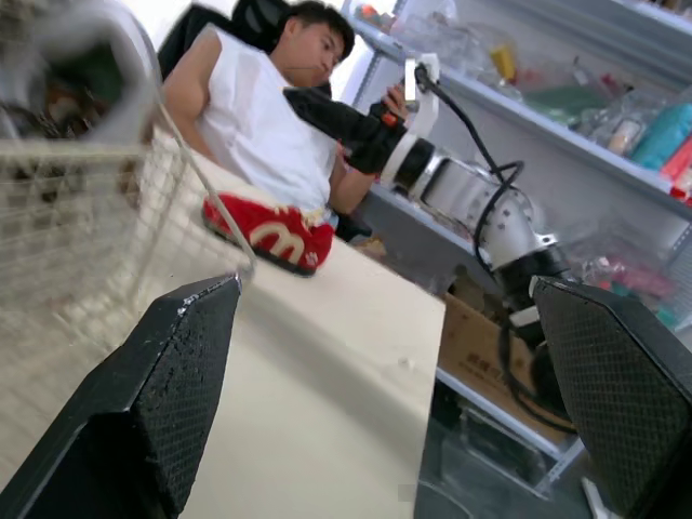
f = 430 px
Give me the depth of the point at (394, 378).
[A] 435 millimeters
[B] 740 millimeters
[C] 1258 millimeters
[A]
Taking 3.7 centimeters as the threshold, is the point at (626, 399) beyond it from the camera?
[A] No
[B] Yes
[B]
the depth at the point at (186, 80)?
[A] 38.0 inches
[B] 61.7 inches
[A]
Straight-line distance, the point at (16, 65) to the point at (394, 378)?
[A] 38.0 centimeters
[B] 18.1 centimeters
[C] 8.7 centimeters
[A]
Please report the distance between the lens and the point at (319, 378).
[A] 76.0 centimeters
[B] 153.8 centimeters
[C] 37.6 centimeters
[C]
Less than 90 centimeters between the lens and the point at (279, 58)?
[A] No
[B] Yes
[A]
